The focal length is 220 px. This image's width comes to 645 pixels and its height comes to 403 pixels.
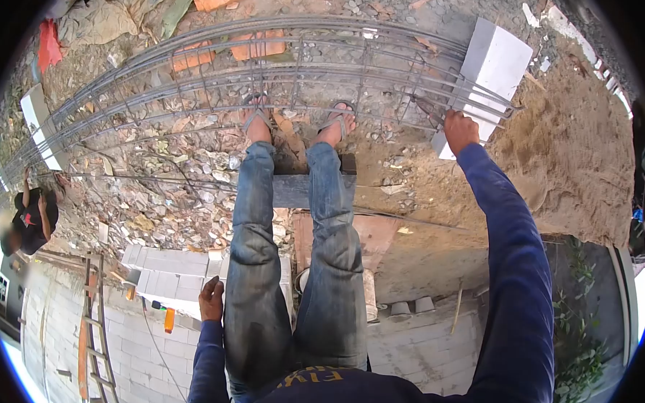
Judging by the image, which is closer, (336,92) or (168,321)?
(336,92)

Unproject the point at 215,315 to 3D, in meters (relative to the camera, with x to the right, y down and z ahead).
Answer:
(-0.258, 0.267, 0.435)

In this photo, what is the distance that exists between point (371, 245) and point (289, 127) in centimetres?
85.0

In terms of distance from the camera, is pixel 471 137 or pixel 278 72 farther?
pixel 278 72

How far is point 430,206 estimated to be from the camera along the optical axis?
1.119 meters

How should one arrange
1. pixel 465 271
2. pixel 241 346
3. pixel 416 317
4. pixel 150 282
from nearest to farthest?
1. pixel 241 346
2. pixel 150 282
3. pixel 465 271
4. pixel 416 317

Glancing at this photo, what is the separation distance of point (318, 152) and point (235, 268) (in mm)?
458

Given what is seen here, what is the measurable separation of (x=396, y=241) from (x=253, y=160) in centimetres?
96.9

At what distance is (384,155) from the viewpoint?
90.9 cm

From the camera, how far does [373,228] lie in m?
1.197

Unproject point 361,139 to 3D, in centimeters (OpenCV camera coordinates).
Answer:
(15.3, -24.3, 83.6)

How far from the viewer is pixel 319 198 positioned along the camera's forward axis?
66.3 centimetres

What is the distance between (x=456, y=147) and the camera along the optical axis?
0.431 m

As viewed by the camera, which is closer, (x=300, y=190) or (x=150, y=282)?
(x=300, y=190)

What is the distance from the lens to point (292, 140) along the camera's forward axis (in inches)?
33.50

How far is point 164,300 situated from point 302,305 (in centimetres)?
120.2

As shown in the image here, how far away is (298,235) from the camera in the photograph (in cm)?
126.3

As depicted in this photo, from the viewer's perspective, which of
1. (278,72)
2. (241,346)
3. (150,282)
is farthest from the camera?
(150,282)

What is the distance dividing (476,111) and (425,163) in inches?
15.32

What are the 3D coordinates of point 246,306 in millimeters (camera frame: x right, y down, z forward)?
(-174, 236, 443)

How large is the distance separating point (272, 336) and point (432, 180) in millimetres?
963

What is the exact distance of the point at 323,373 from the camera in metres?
0.232

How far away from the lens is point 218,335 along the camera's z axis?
41.5 centimetres
